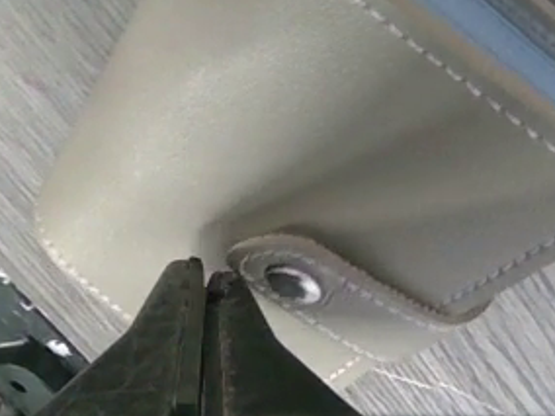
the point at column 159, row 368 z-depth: 9.6 cm
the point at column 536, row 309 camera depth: 17.1 cm
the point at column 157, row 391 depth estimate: 8.9 cm
